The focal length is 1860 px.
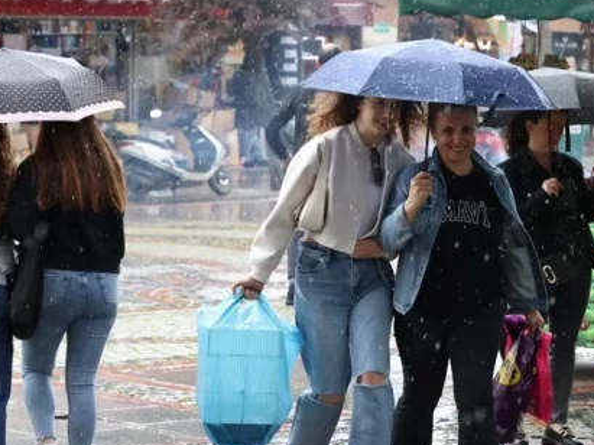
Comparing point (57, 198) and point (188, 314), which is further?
point (188, 314)

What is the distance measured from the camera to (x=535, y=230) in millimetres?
9155

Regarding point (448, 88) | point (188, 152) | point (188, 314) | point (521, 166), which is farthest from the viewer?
point (188, 152)

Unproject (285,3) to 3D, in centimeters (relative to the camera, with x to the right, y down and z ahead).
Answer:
(-20, -377, 3197)

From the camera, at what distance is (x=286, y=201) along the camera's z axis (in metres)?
7.48

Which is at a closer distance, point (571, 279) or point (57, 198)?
point (57, 198)

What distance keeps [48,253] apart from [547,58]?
191 inches

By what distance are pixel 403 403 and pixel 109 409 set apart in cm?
287

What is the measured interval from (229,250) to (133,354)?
715cm

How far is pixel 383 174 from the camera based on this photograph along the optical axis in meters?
7.59

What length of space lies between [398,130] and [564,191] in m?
1.49

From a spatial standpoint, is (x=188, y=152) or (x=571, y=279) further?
(x=188, y=152)

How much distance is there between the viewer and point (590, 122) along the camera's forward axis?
34.3ft

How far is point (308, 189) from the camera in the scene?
7501mm

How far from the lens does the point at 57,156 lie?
25.1 feet

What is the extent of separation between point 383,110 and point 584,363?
4.88 meters

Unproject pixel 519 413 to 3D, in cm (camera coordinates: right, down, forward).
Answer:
(108, 93, 900)

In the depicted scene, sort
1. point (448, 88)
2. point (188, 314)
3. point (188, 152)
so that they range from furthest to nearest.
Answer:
point (188, 152) → point (188, 314) → point (448, 88)

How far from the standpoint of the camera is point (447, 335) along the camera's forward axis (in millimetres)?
7530

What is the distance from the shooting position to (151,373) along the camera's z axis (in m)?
11.6

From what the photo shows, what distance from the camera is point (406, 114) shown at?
7.76 metres

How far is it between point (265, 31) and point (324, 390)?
80.9ft

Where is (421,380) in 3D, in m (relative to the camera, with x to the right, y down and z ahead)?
(0.51, 0.66, 7.68)
